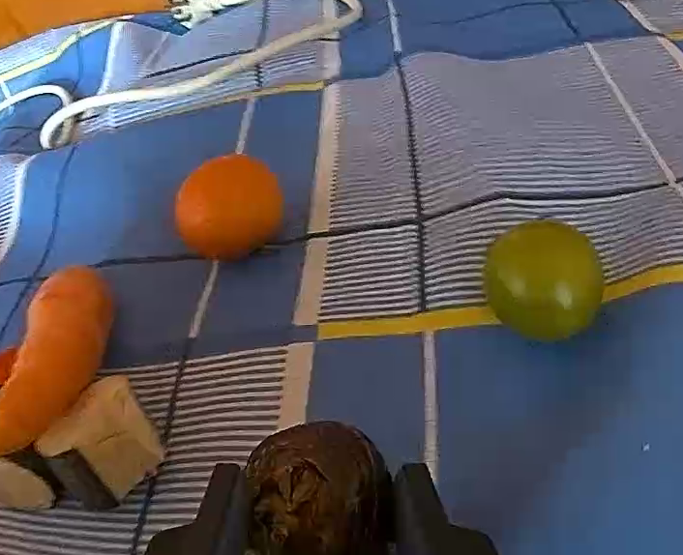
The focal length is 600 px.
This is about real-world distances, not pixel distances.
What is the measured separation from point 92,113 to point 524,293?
280mm

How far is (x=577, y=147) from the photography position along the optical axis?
0.21 meters

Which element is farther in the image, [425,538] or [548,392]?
[548,392]

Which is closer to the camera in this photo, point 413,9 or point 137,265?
point 137,265

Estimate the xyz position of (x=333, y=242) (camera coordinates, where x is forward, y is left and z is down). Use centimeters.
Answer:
(21.1, 0.3, -1.3)

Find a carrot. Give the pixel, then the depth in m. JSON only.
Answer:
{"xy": [52, 358], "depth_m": 0.151}

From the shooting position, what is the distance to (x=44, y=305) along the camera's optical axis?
0.577ft

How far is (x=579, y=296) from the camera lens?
144 millimetres

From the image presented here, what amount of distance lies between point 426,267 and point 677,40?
0.19 m

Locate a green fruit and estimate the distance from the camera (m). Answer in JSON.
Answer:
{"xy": [543, 280], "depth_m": 0.146}

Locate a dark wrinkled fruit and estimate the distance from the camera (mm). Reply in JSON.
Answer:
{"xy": [318, 527], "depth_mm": 107}

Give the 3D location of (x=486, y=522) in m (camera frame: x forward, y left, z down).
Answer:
(0.127, -0.034, 0.056)

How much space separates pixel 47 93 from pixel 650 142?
1.353 ft

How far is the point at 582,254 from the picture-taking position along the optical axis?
0.15m

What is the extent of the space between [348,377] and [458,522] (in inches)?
2.16

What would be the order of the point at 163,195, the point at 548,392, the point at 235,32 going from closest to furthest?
1. the point at 548,392
2. the point at 163,195
3. the point at 235,32

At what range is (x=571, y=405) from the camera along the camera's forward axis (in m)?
0.14

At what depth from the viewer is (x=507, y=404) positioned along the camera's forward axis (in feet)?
0.49

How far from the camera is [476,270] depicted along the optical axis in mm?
183

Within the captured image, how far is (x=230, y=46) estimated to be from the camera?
0.33 m
